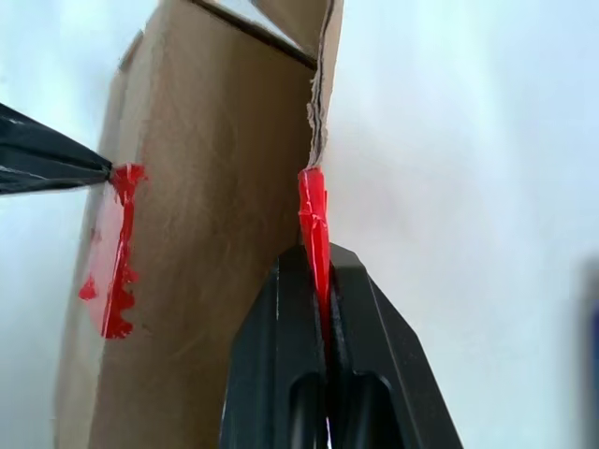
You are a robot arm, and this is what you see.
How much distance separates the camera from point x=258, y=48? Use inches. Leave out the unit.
4.6
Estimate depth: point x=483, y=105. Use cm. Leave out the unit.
16.9
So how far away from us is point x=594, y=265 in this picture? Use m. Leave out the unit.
0.148
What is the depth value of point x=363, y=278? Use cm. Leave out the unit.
7.0
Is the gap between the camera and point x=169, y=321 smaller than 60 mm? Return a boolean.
false
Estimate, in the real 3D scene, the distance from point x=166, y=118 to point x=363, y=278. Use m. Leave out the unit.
0.069
